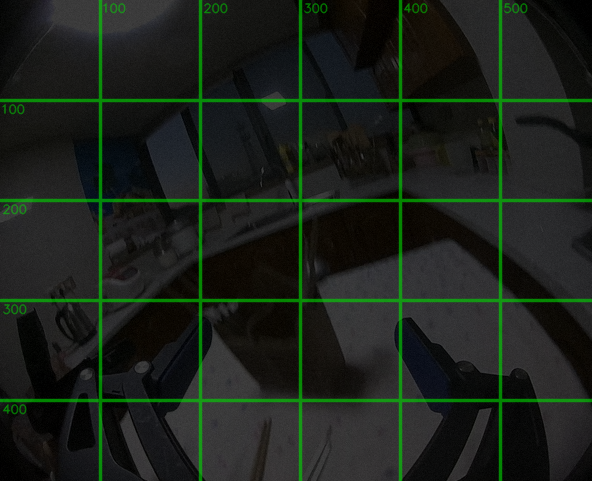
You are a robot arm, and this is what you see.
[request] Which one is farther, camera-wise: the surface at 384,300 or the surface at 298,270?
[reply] surface at 298,270
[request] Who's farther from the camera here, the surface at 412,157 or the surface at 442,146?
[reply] surface at 412,157
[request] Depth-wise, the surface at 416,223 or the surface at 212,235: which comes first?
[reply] surface at 416,223
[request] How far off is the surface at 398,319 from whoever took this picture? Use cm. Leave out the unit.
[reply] 33.9
